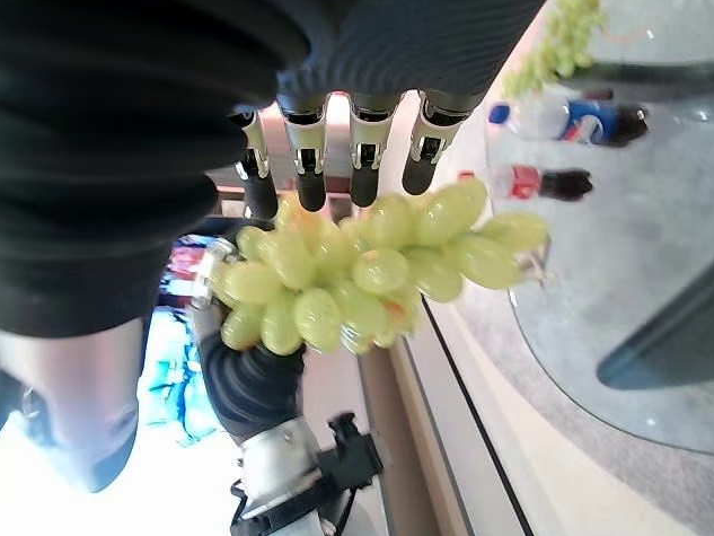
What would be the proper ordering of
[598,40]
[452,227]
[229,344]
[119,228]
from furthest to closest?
[598,40], [229,344], [452,227], [119,228]

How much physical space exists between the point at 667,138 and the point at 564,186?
13.9 cm

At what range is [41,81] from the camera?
3.8 cm

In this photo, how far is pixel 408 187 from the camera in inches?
7.10

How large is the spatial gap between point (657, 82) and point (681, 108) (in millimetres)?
62

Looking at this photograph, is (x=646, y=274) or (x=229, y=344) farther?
(x=646, y=274)

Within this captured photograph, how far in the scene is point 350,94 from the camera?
0.10 metres

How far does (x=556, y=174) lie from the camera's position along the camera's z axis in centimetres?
61.8

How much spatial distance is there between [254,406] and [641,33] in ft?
2.44

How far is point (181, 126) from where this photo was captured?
52 millimetres

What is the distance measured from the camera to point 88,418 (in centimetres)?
5.7

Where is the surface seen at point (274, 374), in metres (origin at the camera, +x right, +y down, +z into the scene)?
(-0.044, 0.058, 0.186)

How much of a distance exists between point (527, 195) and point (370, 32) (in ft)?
2.01

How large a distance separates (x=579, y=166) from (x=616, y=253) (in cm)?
17.1

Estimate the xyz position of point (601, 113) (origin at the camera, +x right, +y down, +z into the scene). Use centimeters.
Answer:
(34.0, -21.4, 52.1)

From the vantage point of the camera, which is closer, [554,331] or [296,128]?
[296,128]

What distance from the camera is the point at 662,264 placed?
0.51 metres

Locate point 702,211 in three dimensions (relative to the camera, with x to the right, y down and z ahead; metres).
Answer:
(0.437, -0.071, 0.468)

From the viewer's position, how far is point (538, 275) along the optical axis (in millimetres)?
738

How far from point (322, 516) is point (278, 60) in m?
0.20

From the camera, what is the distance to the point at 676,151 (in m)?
0.50

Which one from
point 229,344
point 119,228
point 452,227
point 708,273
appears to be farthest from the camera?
point 708,273

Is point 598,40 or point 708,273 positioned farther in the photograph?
point 598,40
